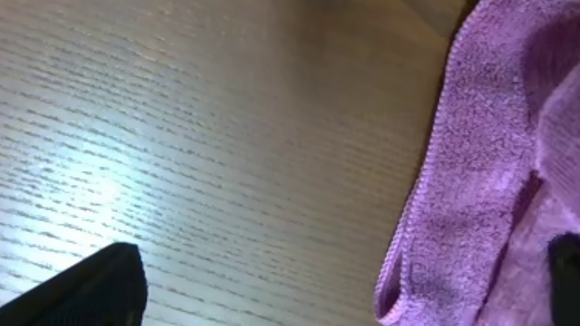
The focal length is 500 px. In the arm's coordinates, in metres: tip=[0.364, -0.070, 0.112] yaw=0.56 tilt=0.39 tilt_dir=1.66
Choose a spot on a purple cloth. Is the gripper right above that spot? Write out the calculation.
Purple cloth: at (579, 147)
Spot straight below the gripper: (289, 141)
Gap right in the image: about 0.121 m
Gap up in the image: about -0.001 m
Image right, in the arm's axes = (cos(yaw), sin(yaw)) = (cos(0.56), sin(0.56)) = (0.847, 0.531)
Image up, in the arm's axes = (-sin(yaw), cos(yaw)) = (-0.531, 0.847)
Move = gap right * image right + gap up * image up = 0.121 * (0.847, 0.531) + (-0.001) * (-0.531, 0.847) = (0.103, 0.063) m
Goal = tip + move = (0.364, -0.070) + (0.103, 0.063) = (0.467, -0.007) m
Length of the move = sqrt(0.103^2 + 0.063^2) = 0.121 m
Lined up (within 0.02 m)? 0.121 >= 0.02, so no
